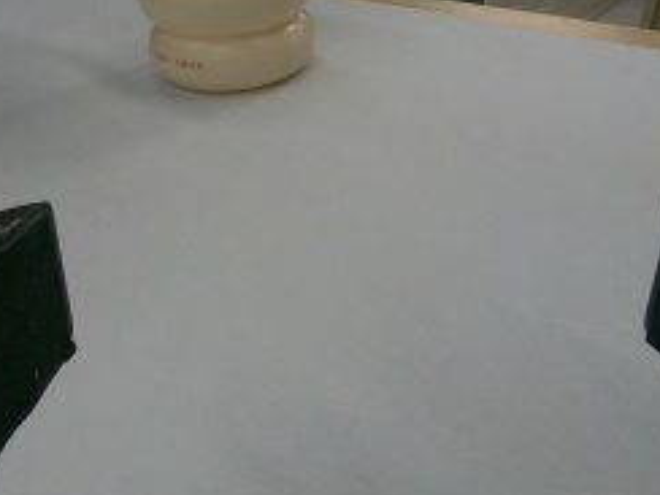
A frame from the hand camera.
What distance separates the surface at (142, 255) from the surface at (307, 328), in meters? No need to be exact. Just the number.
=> 0.08
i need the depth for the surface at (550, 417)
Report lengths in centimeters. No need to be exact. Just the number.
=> 16
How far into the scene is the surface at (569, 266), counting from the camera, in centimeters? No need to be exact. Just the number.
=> 21
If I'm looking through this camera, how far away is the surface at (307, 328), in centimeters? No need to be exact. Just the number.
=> 19
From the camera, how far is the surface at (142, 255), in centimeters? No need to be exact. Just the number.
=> 22
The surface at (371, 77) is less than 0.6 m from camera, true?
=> Yes.
